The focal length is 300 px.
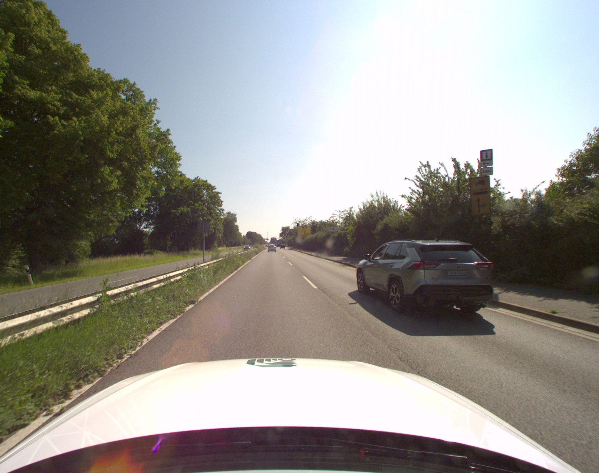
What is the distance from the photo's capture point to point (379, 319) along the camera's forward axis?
249 inches

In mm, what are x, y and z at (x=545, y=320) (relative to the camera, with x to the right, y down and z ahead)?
(4952, 1702, 6671)

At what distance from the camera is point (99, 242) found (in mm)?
46671

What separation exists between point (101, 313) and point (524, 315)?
332 inches

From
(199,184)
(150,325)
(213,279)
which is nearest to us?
(150,325)

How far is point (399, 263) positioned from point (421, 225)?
1092 cm

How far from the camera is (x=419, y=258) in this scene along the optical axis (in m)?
6.50

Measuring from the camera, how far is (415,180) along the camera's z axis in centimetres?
1690

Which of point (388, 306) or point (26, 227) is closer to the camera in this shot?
point (388, 306)

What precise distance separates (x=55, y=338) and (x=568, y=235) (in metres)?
12.3

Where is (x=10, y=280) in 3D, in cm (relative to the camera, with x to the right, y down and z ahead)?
(-1563, 236, 1451)

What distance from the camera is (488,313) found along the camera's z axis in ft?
19.6

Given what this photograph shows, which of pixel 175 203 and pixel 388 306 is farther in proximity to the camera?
pixel 175 203

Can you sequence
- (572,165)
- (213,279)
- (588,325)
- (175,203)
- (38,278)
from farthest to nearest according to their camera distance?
(175,203) → (572,165) → (38,278) → (213,279) → (588,325)

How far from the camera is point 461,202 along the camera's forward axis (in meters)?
14.5

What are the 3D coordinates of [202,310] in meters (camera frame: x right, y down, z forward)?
(-2.36, 1.75, 6.95)

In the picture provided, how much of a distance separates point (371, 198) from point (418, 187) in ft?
34.9

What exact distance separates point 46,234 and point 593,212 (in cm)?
2512

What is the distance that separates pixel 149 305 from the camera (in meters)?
6.10

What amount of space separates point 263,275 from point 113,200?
1866cm

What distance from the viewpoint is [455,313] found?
18.8ft

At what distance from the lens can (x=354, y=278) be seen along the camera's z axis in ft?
46.0

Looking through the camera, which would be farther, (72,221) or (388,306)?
(72,221)
